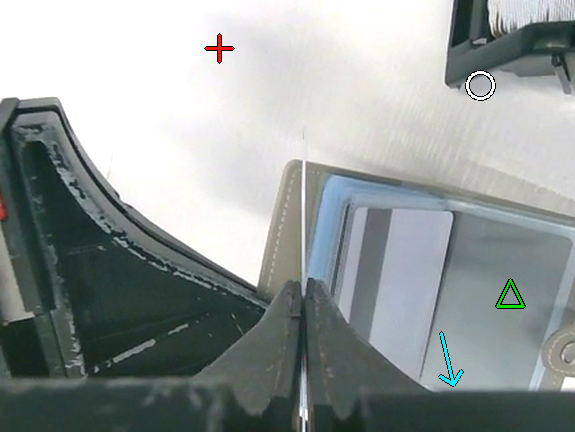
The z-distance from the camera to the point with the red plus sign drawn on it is 33.6 centimetres.
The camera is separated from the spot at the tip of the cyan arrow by 25.7 centimetres.
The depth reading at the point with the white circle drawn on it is 25.2 centimetres.
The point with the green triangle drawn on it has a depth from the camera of 24.3 centimetres.
